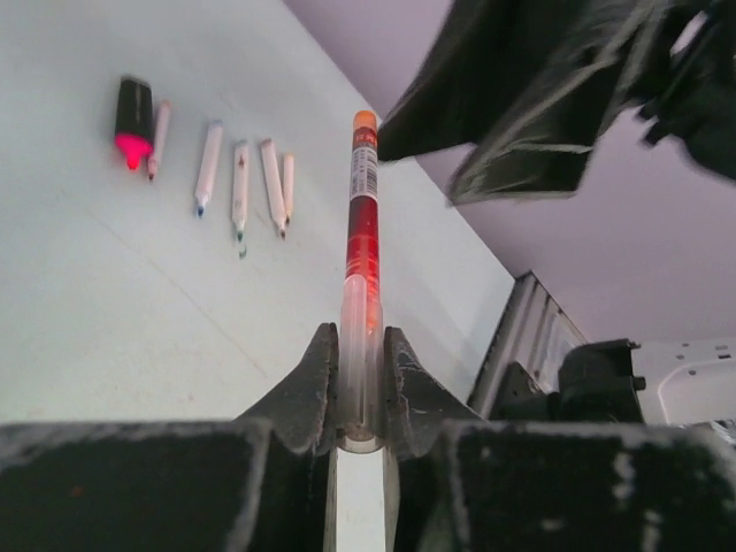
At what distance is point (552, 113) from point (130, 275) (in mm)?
277

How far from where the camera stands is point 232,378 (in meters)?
0.344

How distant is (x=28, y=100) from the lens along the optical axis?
34.6 centimetres

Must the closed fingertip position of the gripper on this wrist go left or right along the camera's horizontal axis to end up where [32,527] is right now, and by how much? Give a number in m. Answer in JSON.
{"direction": "left", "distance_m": 0.020}

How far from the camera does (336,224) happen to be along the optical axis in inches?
19.91

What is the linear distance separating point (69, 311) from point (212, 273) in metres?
0.104

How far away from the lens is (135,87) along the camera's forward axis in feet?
1.311

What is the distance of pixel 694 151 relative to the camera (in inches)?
10.90

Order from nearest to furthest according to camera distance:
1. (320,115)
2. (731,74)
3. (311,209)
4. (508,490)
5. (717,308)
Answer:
(508,490) → (731,74) → (311,209) → (320,115) → (717,308)

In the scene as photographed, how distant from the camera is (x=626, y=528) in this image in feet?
0.100

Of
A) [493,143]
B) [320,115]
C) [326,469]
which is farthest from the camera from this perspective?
[320,115]

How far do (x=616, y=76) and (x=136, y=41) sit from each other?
0.414m

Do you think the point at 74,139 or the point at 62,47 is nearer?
the point at 74,139

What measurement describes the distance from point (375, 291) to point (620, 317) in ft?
2.333

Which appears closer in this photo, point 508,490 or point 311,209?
point 508,490

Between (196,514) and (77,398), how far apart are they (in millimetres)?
292

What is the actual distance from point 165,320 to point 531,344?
475 millimetres

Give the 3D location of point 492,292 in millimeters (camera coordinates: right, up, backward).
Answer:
(165, -22, -653)

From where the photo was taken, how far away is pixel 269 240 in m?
0.433

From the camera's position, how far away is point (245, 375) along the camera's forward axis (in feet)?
1.155

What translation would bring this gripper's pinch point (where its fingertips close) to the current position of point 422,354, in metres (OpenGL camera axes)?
(0.056, -0.061, -0.346)

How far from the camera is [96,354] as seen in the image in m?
0.293

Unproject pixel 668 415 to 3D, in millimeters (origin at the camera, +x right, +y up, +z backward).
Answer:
(240, -112, -389)

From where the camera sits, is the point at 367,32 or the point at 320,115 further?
the point at 367,32

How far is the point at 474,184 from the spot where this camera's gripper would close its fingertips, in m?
0.087

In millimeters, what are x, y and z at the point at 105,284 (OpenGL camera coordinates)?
(-169, -6, -318)

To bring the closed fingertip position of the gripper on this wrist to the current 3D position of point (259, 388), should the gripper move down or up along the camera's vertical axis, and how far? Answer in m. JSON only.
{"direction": "down", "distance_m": 0.062}
